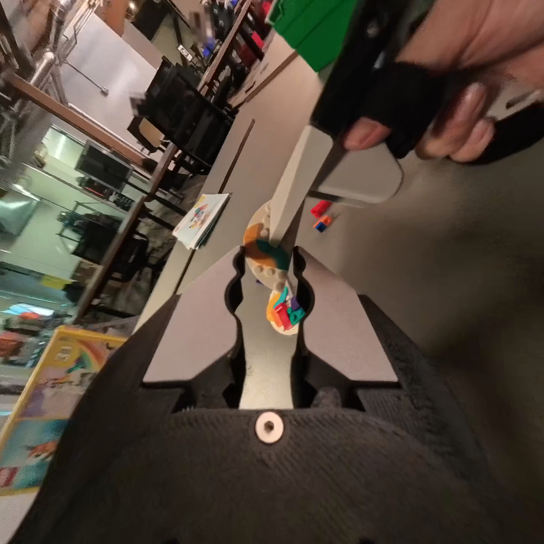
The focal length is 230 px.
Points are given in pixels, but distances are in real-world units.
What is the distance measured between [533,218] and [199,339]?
167mm

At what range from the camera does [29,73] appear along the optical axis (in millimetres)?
3660

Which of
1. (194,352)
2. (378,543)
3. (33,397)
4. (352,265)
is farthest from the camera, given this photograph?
(33,397)

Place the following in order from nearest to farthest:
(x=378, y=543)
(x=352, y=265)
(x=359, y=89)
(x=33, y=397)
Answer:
(x=378, y=543), (x=359, y=89), (x=352, y=265), (x=33, y=397)

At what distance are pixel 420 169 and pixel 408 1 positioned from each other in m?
0.11

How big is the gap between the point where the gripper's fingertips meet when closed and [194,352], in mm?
94

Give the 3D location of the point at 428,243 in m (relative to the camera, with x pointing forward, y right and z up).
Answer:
(0.146, 0.100, 0.018)

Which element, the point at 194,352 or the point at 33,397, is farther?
the point at 33,397

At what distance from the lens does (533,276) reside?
106mm

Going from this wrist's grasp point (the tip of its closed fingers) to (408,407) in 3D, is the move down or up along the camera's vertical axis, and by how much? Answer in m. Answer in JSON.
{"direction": "down", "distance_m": 0.049}

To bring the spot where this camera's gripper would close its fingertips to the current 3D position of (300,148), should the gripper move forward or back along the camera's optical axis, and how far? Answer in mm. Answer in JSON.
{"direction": "back", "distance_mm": 41}

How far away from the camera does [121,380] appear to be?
0.06 metres

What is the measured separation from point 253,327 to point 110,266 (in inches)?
95.41

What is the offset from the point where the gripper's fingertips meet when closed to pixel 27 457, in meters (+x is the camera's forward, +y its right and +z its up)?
(0.127, -0.299, -0.243)

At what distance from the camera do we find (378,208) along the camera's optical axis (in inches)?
7.26

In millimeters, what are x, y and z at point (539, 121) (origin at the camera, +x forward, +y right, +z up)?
(117, 137, 77)

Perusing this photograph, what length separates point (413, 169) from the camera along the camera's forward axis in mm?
175

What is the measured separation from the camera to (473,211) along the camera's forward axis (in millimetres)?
135

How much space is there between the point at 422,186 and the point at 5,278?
7.16m

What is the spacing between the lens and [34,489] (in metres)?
0.28

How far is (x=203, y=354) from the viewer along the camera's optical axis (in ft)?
0.23

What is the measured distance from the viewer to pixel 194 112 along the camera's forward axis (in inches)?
72.31

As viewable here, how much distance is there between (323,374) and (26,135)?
673.1 centimetres

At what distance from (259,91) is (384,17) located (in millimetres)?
639

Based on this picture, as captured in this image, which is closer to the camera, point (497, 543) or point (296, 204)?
point (497, 543)

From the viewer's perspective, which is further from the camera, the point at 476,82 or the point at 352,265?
the point at 352,265

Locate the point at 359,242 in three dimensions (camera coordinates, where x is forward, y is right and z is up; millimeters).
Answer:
(185, 71, 24)
